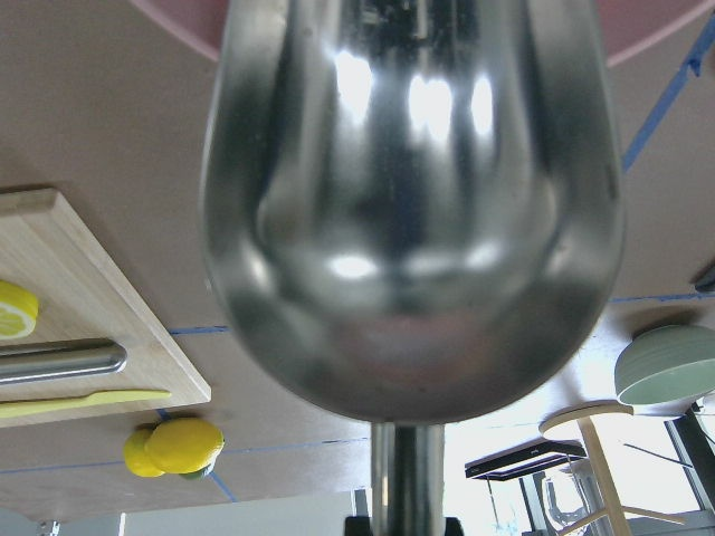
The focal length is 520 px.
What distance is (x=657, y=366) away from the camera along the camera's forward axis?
1.721 ft

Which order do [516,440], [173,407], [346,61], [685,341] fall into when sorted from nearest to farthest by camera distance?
1. [346,61]
2. [685,341]
3. [173,407]
4. [516,440]

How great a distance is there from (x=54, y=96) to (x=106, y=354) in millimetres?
235

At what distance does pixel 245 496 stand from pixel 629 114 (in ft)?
3.435

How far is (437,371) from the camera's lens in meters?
0.105

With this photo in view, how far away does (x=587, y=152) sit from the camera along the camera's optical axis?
108 millimetres

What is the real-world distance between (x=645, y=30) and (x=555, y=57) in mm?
65

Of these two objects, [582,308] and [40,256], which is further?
[40,256]

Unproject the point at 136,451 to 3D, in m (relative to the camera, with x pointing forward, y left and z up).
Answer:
(0.633, 0.272, -0.228)

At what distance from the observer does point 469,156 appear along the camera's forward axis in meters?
0.101

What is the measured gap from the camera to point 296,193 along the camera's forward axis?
0.334ft

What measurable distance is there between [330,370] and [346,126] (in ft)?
0.162

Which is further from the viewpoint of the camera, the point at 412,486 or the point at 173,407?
the point at 173,407

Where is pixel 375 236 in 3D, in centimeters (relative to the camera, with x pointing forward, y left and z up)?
(10.1, -0.3, 0.6)

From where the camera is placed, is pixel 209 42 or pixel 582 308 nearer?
pixel 582 308

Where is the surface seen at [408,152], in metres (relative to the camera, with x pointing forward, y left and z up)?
(0.099, -0.009, 0.022)

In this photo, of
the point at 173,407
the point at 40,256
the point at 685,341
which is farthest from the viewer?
the point at 173,407

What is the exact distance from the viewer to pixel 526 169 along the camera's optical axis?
4.12 inches

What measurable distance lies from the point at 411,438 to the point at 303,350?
29 mm

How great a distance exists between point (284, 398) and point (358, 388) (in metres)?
0.542

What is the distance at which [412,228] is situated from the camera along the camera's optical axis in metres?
0.101

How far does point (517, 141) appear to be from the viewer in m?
0.104

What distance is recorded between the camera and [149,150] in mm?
285
